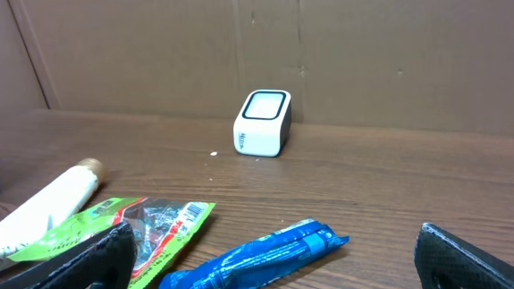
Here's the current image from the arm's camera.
How far does the TCP still need to travel forward to reach the level of the white tube located at (x=58, y=200), in mm?
242 mm
In the approach direction, what's the distance between the fingertips and the blue wrapper located at (x=267, y=259), in mm?
128 mm
Tell me whether the white tube located at (x=58, y=200) is left or right of the end effector.
Left
